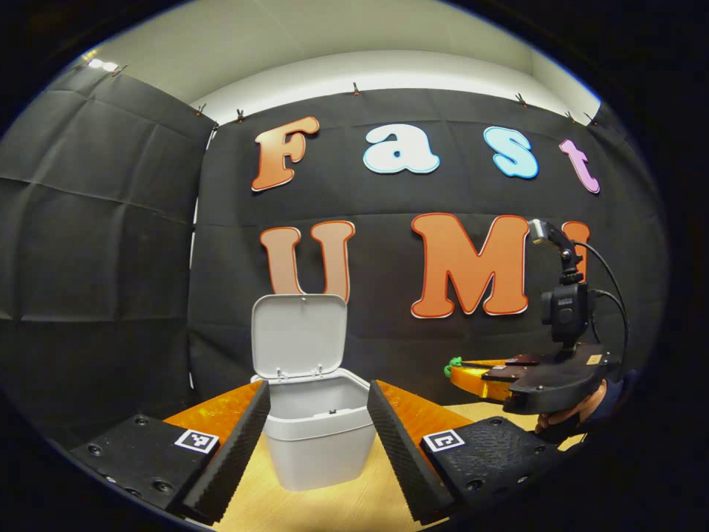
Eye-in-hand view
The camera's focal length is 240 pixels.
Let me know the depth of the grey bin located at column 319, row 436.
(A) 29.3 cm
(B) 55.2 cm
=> A
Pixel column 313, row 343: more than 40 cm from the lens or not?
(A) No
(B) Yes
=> B
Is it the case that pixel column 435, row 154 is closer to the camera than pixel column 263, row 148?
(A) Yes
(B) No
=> A
